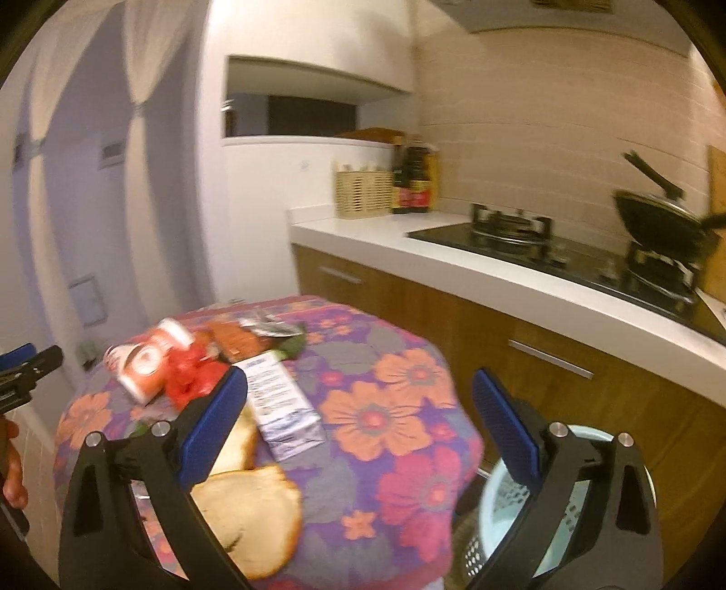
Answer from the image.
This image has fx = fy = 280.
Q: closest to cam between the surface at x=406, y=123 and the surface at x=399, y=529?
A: It looks like the surface at x=399, y=529 is nearer.
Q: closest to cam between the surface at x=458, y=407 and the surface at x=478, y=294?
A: It looks like the surface at x=458, y=407 is nearer.
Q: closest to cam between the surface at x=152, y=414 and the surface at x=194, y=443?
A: It looks like the surface at x=194, y=443 is nearer.
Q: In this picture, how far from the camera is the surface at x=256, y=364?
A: Around 310 mm.
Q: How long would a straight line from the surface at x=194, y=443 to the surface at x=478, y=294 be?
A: approx 402 mm
